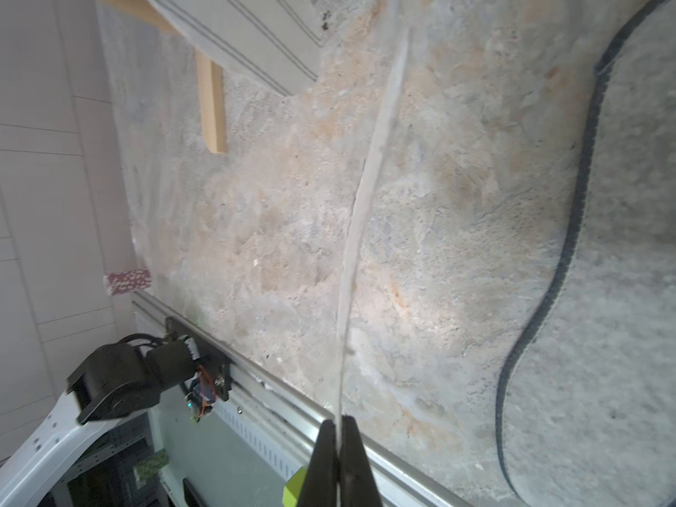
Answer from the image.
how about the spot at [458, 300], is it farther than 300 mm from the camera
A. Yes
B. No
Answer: B. No
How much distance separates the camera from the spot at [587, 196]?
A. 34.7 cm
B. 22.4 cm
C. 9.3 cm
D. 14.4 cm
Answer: D. 14.4 cm
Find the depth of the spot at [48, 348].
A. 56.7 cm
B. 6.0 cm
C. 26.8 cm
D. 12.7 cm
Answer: A. 56.7 cm
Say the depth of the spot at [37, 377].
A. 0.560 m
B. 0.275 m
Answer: A. 0.560 m
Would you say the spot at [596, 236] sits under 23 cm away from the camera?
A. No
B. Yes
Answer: B. Yes
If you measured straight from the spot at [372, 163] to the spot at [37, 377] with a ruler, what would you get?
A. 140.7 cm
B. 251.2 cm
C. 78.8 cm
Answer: C. 78.8 cm
